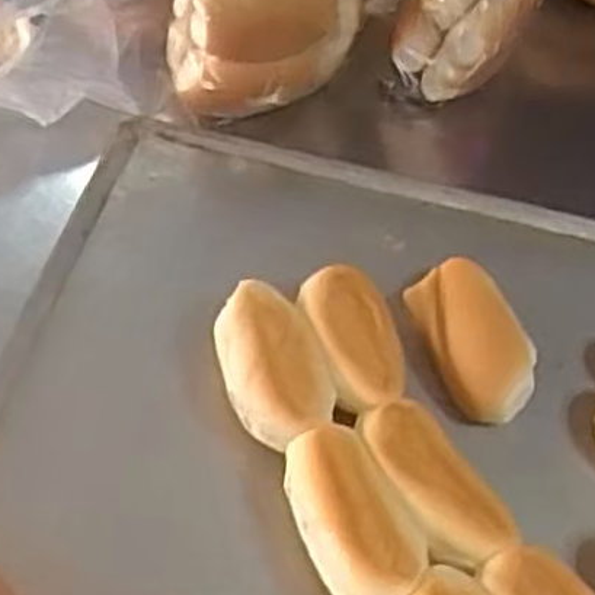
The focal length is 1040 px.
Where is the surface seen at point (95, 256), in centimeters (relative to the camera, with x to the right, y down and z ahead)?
(-10.7, -2.2, 55.0)

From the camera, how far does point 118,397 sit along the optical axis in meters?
0.511

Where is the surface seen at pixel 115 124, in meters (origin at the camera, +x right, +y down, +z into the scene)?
(-0.111, -0.105, 0.625)

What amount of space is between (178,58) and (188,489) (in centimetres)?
26.8

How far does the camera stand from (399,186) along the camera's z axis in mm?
605

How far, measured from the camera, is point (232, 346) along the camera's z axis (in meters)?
0.495

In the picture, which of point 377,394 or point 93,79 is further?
point 93,79

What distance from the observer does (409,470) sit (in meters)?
0.464

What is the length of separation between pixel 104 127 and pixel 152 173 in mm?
61

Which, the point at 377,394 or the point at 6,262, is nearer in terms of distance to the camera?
the point at 377,394

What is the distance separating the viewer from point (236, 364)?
491 millimetres

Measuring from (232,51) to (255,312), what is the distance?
179 mm

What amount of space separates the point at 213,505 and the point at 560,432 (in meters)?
0.178

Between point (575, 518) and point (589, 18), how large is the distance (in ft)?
1.355

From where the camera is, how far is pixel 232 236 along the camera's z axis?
570mm

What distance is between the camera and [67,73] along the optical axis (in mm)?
598

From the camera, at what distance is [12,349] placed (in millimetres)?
520

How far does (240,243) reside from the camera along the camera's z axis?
1.864 ft

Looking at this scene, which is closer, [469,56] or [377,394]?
[377,394]

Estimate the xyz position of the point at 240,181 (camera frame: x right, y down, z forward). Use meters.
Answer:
(-0.033, -0.067, 0.597)

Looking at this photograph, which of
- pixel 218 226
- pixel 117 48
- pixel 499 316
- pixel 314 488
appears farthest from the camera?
pixel 117 48

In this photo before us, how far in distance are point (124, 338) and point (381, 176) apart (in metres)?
0.182

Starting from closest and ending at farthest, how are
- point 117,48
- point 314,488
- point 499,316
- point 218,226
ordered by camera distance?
point 314,488 < point 499,316 < point 218,226 < point 117,48
